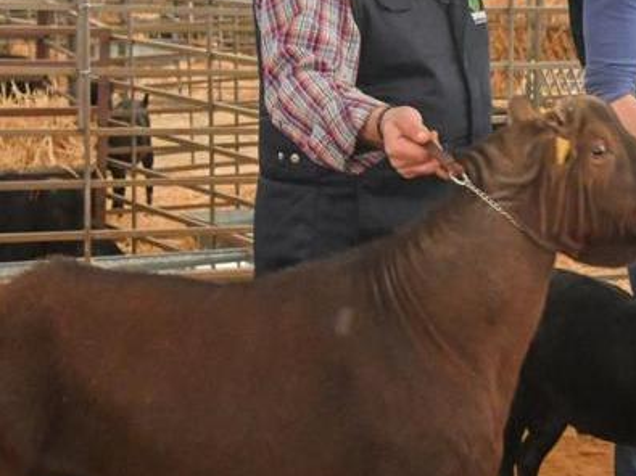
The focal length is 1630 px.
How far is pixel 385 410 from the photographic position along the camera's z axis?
10.7 ft

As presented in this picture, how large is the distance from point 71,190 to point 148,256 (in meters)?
1.04

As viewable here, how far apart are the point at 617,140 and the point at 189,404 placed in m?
1.01

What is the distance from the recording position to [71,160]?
370 inches

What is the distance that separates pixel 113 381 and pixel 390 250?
0.62 m

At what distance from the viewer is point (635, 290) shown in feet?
14.9

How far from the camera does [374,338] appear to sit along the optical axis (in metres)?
3.32

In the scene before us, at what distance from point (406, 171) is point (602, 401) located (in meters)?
1.39

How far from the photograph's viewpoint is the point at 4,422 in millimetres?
3454

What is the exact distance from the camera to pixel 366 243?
357 centimetres

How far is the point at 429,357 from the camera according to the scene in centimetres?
330

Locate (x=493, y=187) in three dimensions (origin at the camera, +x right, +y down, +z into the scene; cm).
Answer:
(35, -10, 326)

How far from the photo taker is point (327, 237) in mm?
3711

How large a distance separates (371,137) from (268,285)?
411mm

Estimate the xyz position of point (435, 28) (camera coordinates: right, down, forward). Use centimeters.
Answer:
(26, -47, 361)

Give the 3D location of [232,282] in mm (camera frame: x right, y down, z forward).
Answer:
(-175, 92, 3473)

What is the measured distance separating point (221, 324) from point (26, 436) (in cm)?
46

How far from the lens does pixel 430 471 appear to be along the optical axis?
3.25 m
